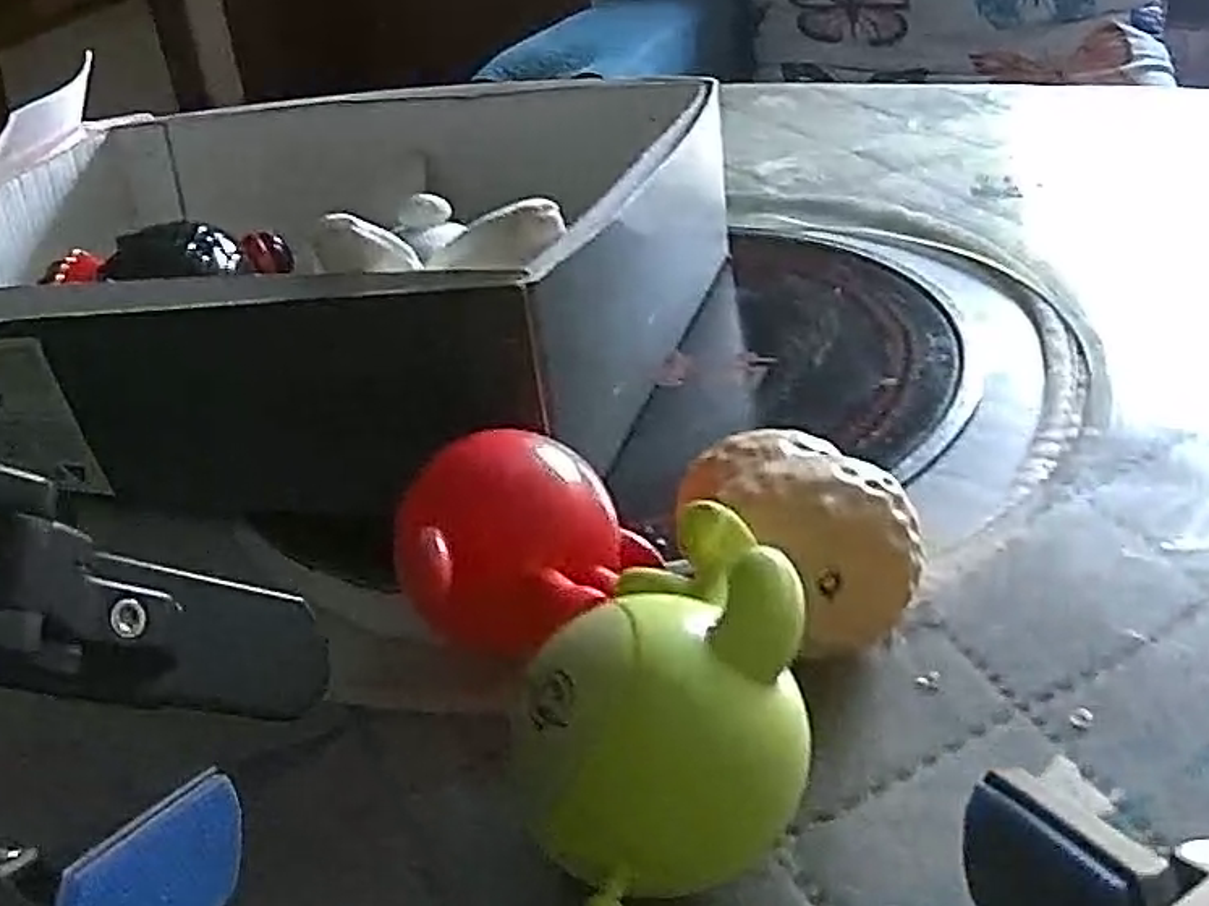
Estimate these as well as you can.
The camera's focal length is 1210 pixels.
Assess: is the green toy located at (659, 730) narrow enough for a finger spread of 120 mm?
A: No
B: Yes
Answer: B
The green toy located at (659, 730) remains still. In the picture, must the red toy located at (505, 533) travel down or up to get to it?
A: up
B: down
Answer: B
